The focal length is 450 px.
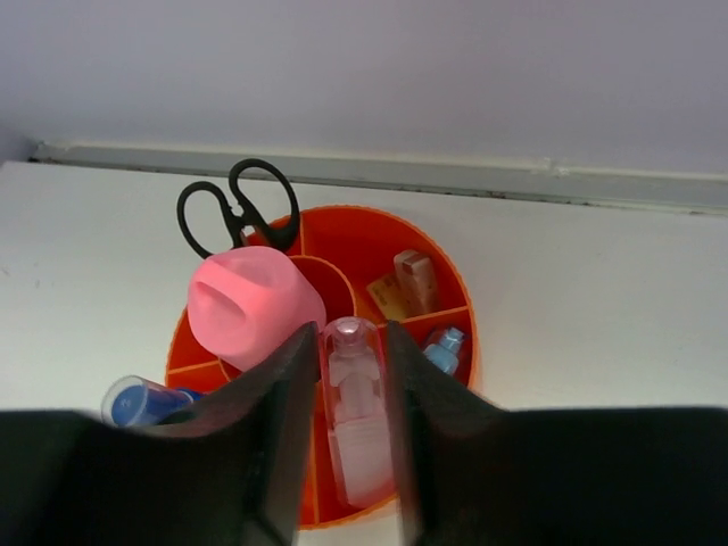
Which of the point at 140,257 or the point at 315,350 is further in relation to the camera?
the point at 140,257

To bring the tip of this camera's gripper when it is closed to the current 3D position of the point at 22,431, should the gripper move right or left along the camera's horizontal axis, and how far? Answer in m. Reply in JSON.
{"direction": "left", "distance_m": 0.020}

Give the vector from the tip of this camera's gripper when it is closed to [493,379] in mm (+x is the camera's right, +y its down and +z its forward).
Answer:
(81, 42, 118)

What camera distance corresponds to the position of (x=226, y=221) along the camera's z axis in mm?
227

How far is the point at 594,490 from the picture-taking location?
3.0 centimetres

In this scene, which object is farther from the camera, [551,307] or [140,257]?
[140,257]

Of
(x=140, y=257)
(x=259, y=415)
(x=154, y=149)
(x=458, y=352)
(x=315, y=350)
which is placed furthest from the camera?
(x=154, y=149)

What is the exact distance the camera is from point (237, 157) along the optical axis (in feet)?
1.419

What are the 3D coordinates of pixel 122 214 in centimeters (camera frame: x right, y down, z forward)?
(-23.7, -6.0, 43.3)

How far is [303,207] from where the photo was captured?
374mm

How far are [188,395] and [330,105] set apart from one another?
9.97 inches

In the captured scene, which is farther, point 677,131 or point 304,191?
point 304,191

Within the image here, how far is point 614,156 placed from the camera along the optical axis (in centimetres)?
30.3

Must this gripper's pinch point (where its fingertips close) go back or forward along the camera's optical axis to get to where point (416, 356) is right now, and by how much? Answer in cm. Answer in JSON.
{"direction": "back", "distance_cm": 3.9}

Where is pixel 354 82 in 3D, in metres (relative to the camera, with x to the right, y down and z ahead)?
(-0.008, -0.135, 0.313)

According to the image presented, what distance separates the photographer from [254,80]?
33.9 centimetres

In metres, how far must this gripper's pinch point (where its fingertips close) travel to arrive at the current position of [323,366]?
0.014

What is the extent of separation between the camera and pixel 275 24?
11.41 inches

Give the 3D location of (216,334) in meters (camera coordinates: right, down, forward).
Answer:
(-0.050, 0.020, 0.149)

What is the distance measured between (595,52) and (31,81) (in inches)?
19.33

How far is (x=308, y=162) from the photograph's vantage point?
0.406m

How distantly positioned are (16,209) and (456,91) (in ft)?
1.582

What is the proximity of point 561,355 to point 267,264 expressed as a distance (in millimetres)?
192

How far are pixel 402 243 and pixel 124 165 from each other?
39.1cm

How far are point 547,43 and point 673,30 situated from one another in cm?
5.9

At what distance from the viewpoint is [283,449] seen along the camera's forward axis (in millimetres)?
86

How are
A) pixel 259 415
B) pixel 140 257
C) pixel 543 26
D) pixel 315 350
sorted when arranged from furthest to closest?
1. pixel 140 257
2. pixel 543 26
3. pixel 315 350
4. pixel 259 415
